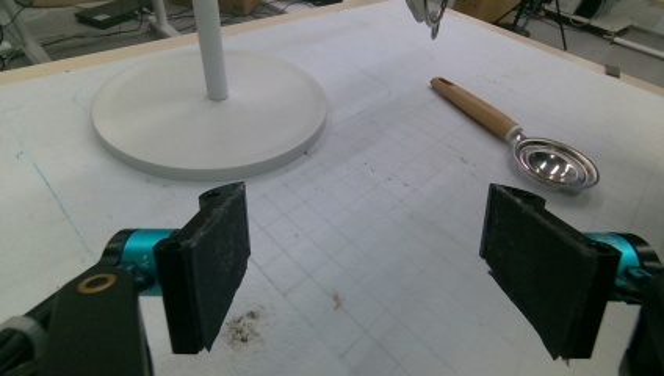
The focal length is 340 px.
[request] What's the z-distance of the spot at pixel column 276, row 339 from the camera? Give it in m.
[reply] Its depth is about 0.183 metres.
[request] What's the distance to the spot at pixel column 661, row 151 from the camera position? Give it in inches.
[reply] 14.6 inches, roughly.
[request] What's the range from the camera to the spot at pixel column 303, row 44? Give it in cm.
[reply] Its depth is about 45.4 centimetres.
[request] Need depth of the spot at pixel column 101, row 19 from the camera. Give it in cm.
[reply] Its depth is about 175.5 centimetres.
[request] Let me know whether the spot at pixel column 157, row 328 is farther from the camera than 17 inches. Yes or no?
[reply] no
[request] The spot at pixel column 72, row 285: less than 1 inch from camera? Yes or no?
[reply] no
